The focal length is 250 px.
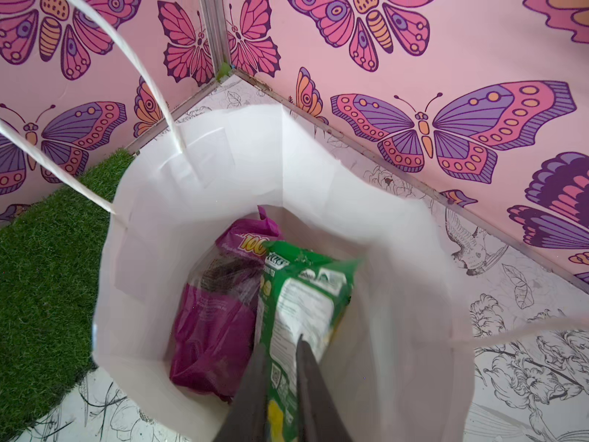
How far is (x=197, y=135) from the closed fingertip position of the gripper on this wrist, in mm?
140

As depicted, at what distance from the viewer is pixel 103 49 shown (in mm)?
387

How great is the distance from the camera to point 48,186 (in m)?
0.429

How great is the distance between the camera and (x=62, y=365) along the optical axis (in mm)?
313

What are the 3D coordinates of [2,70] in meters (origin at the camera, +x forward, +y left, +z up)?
(0.303, 0.389, 0.188)

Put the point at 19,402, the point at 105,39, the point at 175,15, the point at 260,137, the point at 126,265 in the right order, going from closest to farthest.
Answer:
the point at 126,265 → the point at 260,137 → the point at 19,402 → the point at 105,39 → the point at 175,15

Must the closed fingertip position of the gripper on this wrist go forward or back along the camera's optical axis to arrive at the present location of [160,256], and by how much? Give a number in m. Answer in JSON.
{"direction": "forward", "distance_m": 0.095}

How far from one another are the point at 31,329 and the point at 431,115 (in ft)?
2.169

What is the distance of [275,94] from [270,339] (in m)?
0.545

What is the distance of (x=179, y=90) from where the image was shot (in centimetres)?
55.2

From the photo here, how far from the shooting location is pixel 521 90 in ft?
1.083

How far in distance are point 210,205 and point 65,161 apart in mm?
416

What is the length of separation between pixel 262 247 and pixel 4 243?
42.2 cm

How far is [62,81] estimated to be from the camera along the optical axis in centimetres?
36.3

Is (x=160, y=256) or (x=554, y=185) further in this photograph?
(x=554, y=185)

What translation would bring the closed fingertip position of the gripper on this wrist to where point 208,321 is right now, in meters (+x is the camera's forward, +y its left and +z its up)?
(0.128, 0.071, -0.036)

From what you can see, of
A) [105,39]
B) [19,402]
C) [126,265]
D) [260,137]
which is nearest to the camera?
[126,265]

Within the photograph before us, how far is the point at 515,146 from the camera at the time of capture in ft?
1.238

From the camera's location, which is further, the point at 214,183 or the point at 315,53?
the point at 315,53

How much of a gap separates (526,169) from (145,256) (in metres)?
0.509

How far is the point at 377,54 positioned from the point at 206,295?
41.3 cm

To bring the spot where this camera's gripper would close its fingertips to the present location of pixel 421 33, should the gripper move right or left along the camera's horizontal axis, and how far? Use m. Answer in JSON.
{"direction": "right", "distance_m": 0.180}

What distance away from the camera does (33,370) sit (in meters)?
0.307

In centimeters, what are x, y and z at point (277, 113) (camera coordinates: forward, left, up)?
(17.9, 1.3, 7.3)

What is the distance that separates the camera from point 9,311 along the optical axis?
1.076 ft

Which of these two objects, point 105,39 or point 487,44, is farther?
point 105,39

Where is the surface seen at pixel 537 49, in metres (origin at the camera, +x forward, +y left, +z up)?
(0.297, -0.276, 0.183)
